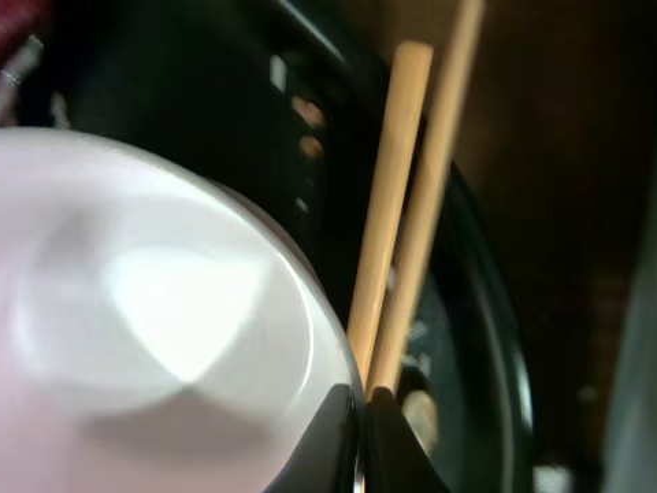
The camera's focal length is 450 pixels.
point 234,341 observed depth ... 5.4 in
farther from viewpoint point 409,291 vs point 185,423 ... Point 185,423
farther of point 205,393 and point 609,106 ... Point 205,393
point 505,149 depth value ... 4.8 in
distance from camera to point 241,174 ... 4.9 in
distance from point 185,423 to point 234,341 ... 1.3 in
